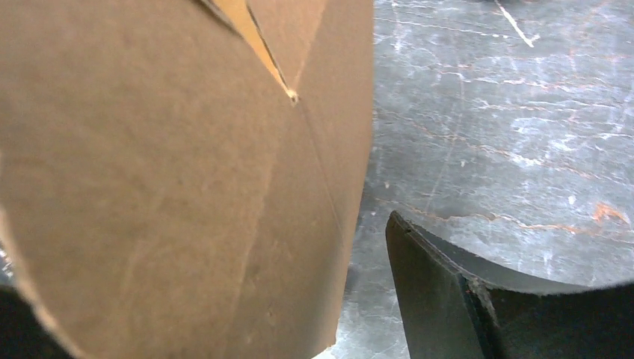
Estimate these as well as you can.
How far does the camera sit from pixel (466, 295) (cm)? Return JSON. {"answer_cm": 6.9}
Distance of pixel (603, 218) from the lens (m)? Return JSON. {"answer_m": 0.211}
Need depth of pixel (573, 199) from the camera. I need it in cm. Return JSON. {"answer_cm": 21.7}
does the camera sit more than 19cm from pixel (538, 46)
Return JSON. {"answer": true}
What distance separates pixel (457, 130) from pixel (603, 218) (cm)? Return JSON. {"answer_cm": 10.9}
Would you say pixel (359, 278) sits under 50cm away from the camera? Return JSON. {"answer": true}
